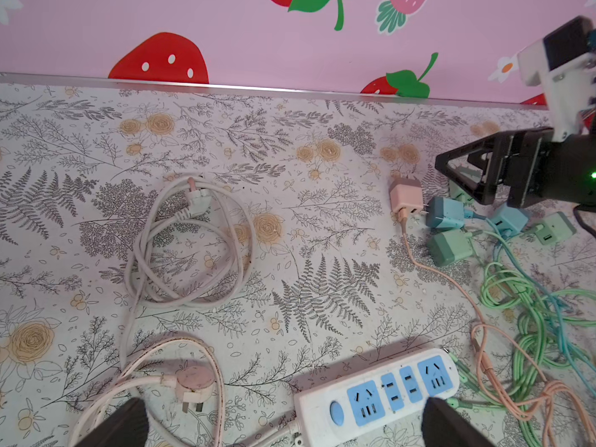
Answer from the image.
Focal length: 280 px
Input: Scanning the photo bottom row first and moving up, which gets encountered earlier, the three-pin plug at pixel (196, 200) or the pink round-headed plug at pixel (191, 380)?
Output: the pink round-headed plug
Input: Gripper yanks the pink round-headed plug at pixel (191, 380) sideways, camera view: which way does it go, right or left?
Output: right
